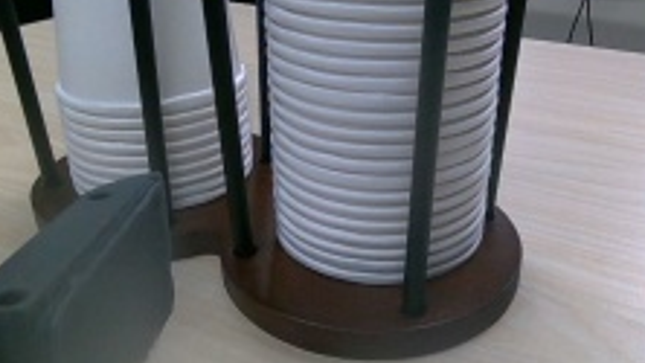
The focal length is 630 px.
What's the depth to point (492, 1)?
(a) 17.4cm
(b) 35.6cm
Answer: (a) 17.4cm
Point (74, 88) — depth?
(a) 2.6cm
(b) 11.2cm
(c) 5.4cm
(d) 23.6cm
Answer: (d) 23.6cm
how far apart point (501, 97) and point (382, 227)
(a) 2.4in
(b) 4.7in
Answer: (a) 2.4in
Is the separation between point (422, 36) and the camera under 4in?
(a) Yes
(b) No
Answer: (b) No
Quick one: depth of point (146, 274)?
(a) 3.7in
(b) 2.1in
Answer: (a) 3.7in
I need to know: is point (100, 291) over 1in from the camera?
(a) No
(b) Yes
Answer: (b) Yes
